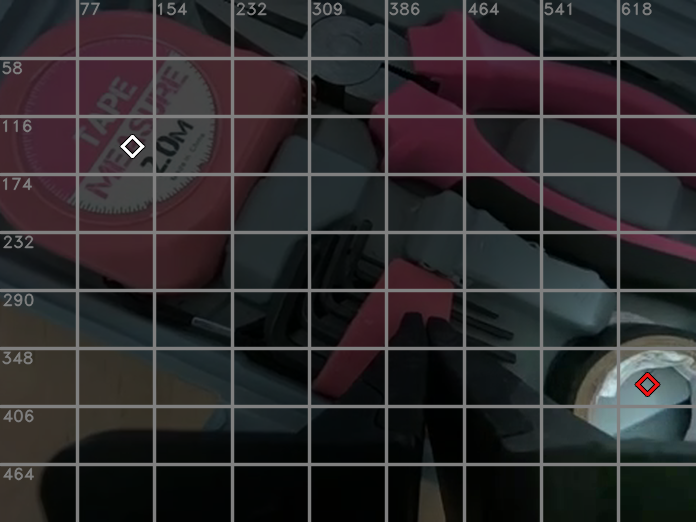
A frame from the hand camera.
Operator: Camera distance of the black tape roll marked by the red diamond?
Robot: 10.3 cm
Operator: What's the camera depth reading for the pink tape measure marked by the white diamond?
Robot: 9.4 cm
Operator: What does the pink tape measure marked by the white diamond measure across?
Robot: 5.5 cm
